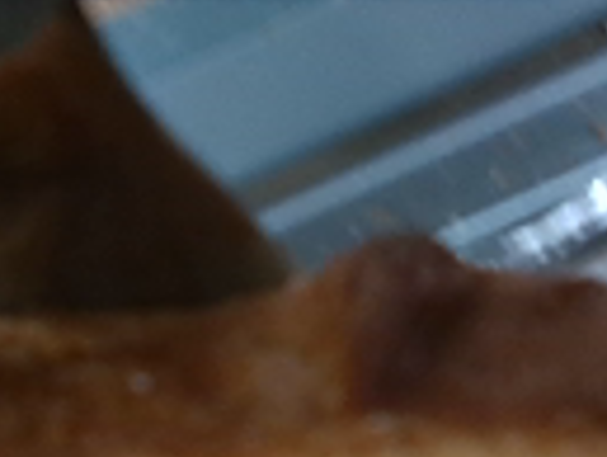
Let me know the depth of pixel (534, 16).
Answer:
14.9 cm
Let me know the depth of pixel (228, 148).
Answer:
14.9 cm
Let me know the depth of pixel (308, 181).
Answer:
14.8 cm
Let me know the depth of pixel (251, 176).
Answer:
14.9 cm
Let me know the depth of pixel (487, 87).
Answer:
14.7 cm
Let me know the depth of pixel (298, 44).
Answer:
14.9 cm
